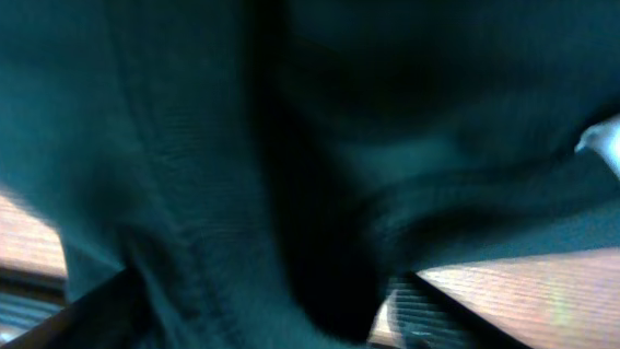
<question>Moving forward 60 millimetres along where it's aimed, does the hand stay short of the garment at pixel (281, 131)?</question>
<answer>no</answer>
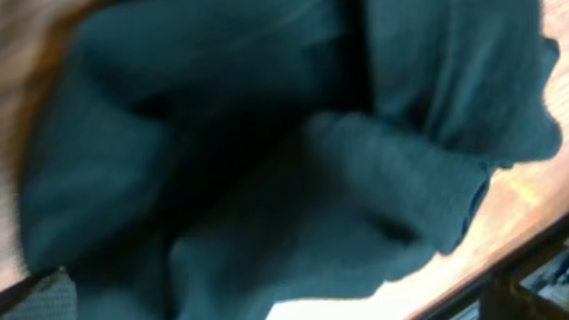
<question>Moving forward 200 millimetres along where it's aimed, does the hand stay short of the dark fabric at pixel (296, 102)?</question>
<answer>no</answer>
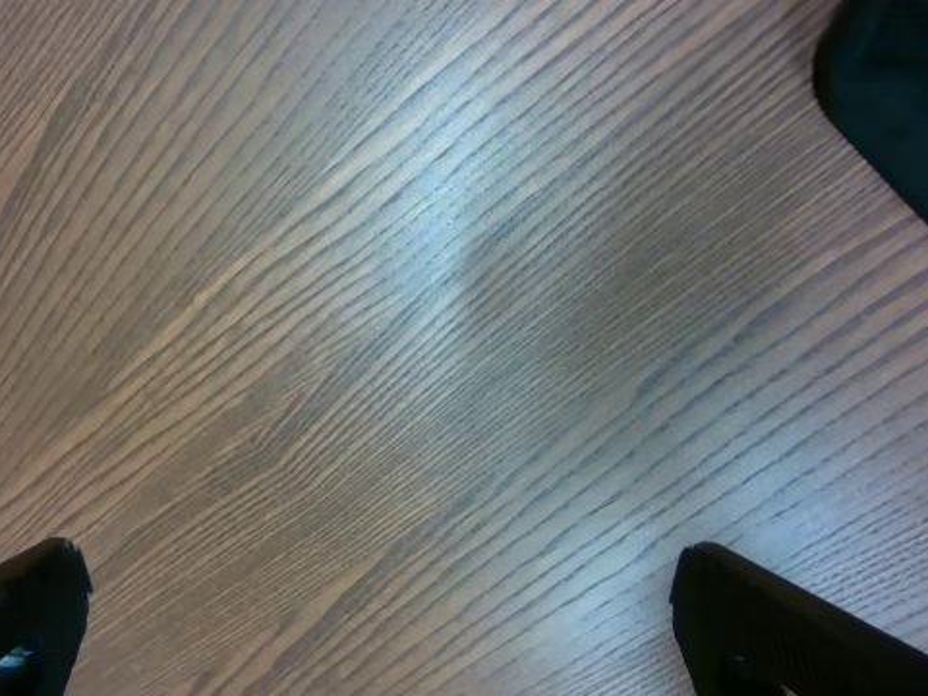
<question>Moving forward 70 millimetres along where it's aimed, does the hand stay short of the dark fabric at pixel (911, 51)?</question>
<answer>yes</answer>
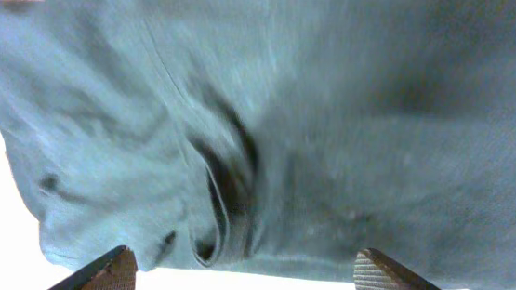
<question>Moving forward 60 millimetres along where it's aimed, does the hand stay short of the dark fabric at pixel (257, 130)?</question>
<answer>yes</answer>
